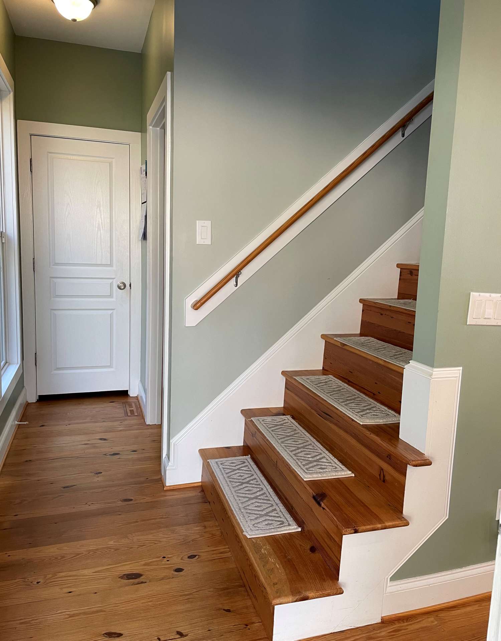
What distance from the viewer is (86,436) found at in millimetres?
3078

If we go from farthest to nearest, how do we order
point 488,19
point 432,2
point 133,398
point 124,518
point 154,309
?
1. point 133,398
2. point 154,309
3. point 432,2
4. point 124,518
5. point 488,19

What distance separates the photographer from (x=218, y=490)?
6.93 ft

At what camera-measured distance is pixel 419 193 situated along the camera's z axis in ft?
8.79

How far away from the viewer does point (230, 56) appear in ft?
7.39

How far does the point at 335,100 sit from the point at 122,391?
280 cm

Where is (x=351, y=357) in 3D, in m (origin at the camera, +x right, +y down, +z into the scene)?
(0.51, 0.19, 2.35)

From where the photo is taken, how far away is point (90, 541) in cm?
199

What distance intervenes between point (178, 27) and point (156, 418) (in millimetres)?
2396

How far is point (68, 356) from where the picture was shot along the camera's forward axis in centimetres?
379

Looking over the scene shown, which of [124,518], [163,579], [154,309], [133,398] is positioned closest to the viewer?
[163,579]

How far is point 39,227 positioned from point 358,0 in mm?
2649

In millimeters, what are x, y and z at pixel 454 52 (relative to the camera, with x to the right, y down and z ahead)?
(631, -830, 1446)

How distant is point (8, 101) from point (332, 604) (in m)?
3.44

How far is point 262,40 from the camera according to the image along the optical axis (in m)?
2.29

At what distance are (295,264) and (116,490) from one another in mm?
1507

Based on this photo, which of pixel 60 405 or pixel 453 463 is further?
pixel 60 405

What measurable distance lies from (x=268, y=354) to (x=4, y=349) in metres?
1.95

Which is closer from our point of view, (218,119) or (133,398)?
(218,119)

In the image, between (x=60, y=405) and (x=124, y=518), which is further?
(x=60, y=405)

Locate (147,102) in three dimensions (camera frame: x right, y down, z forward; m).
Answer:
(-0.72, -1.53, 3.29)

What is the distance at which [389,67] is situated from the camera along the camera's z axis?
252 cm

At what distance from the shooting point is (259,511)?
1.91 metres
